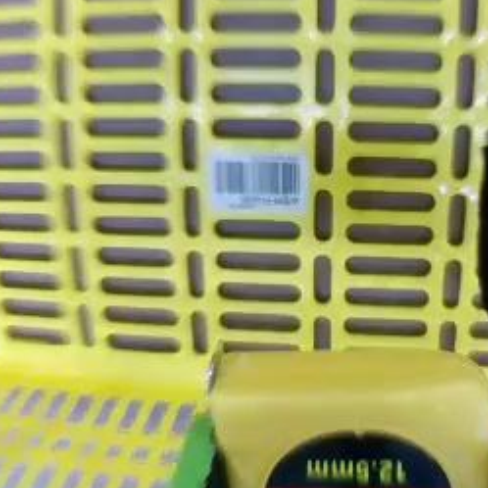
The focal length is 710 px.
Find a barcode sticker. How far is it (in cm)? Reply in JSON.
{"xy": [245, 183], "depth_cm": 27.8}
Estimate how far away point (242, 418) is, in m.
0.12
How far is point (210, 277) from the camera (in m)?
0.29
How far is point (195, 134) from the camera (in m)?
0.28
